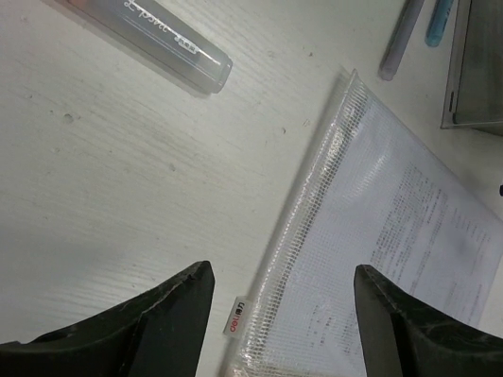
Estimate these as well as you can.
Looking at the image, how far left or right of the fingertips is the blue pen at x=440, y=16? -> 126 mm to the right
